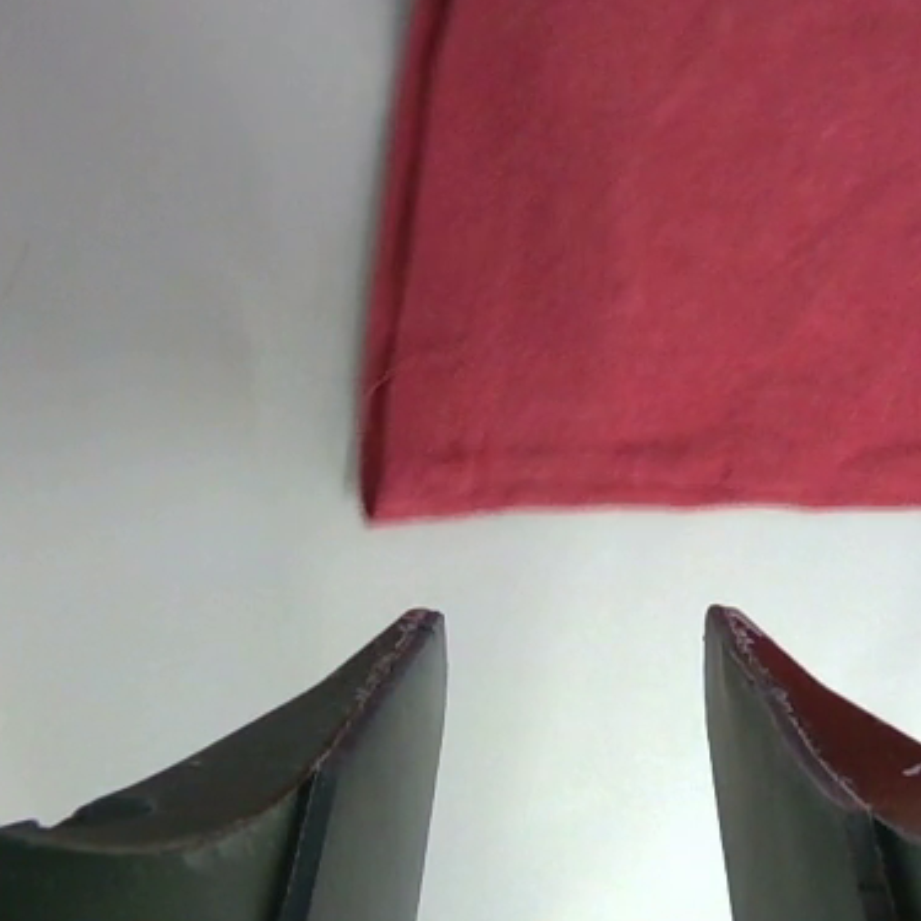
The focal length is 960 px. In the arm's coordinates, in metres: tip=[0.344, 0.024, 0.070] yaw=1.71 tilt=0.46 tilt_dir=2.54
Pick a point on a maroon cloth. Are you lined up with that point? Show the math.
Maroon cloth: pixel (801, 209)
Spot straight below the gripper: (491, 476)
Gap right in the picture ≈ 0.063 m
Gap up in the picture ≈ 0.048 m
Picture right, in the arm's axes = (cos(yaw), sin(yaw)) = (cos(1.71), sin(1.71)) = (-0.139, 0.990)
Picture up, in the arm's axes = (-sin(yaw), cos(yaw)) = (-0.990, -0.139)
Move = gap right × picture right + gap up × picture up = 0.063 × (-0.139, 0.990) + 0.048 × (-0.990, -0.139) = (-0.056, 0.056) m
Goal = tip + move = (0.344, 0.024) + (-0.056, 0.056) = (0.288, 0.080) m
Distance to move = √((-0.056)² + 0.056²) = 0.079 m
Lined up (within 0.02 m)? 0.079 ≥ 0.02, so no
